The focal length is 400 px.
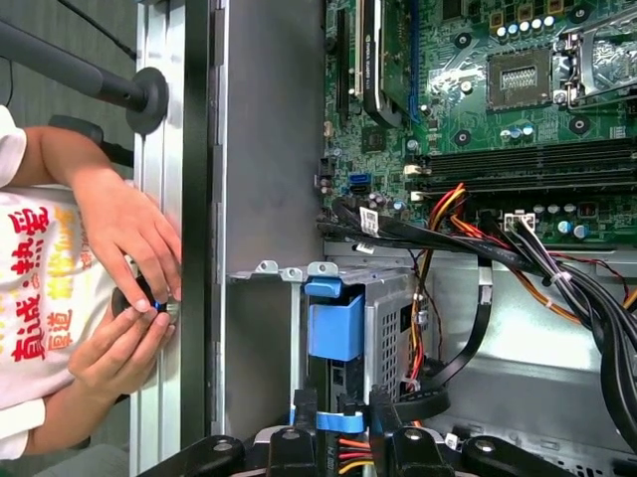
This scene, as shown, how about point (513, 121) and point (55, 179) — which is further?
point (55, 179)

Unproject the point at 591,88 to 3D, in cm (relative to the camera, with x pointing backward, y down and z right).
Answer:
(-25.3, -10.0, 17.8)

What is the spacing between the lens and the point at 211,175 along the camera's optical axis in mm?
216

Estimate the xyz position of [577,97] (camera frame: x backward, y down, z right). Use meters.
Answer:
(-0.257, -0.095, 0.172)

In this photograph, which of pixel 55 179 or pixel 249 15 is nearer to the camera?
pixel 249 15

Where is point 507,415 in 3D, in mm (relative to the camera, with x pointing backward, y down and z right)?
(-297, 132, 145)

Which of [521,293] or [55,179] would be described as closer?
[521,293]

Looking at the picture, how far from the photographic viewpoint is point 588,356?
10.75 inches

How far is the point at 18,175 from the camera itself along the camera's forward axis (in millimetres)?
575

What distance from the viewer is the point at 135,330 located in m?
0.421

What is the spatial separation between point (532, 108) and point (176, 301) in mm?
403

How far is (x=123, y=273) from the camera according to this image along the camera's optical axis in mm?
409

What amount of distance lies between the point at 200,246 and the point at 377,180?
16.9 centimetres

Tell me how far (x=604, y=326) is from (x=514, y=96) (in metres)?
0.169

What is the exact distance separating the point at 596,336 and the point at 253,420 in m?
0.211

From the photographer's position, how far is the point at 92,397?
50.6cm

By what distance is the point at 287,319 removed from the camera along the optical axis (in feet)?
1.026

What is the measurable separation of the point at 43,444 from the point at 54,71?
0.556 metres

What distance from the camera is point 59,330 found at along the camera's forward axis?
61.9 centimetres

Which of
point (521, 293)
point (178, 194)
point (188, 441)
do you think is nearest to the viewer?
point (188, 441)

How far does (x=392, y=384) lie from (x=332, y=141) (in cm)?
21.3

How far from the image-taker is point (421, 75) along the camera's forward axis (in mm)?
313

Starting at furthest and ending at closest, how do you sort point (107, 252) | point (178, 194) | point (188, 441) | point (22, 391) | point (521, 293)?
point (22, 391) → point (178, 194) → point (107, 252) → point (521, 293) → point (188, 441)
